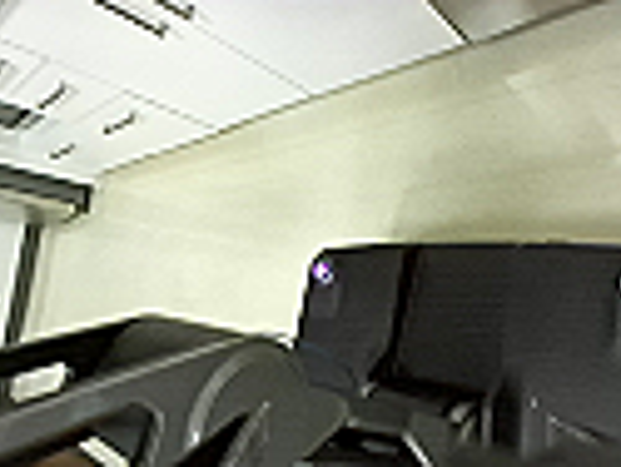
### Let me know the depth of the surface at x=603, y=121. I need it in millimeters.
833 mm

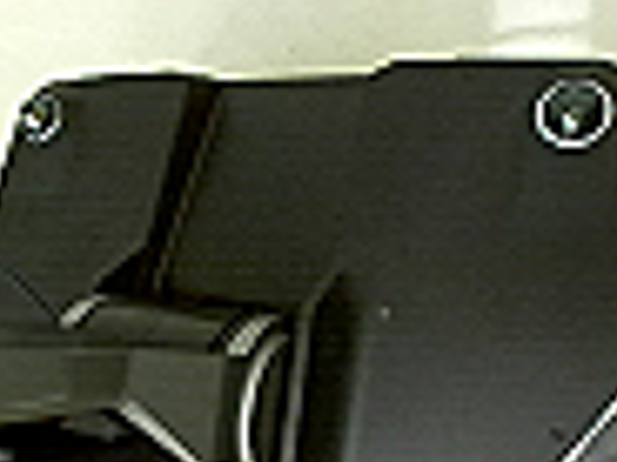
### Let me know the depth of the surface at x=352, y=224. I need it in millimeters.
483 mm

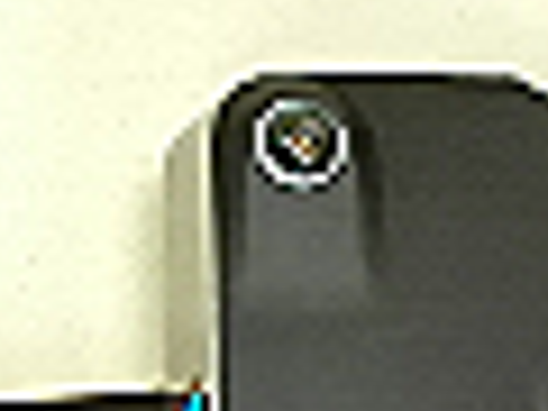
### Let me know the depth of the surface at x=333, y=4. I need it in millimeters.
831 mm

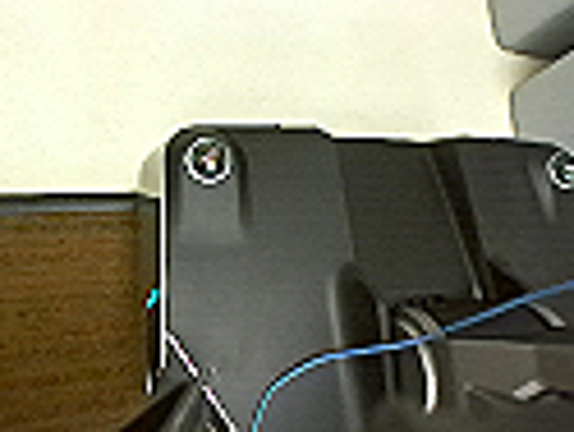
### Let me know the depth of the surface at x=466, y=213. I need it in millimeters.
590 mm

